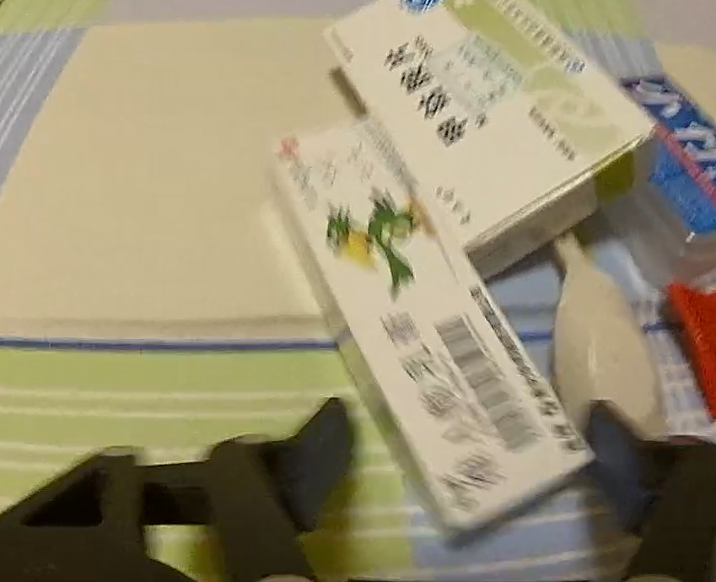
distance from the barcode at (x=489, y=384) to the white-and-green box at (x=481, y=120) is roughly 8.5 cm
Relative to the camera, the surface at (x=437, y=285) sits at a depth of 16.2 cm.
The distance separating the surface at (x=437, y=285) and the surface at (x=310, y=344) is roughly 4.2 cm.
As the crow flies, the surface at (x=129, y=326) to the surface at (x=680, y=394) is 16.8 cm.
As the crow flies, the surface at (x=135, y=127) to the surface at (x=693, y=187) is 20.3 cm.
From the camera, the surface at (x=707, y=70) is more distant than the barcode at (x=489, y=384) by 12.9 cm.
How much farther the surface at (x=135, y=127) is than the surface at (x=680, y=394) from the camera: 5.4 cm.
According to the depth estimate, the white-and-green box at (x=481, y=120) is 18.7 cm from the camera.
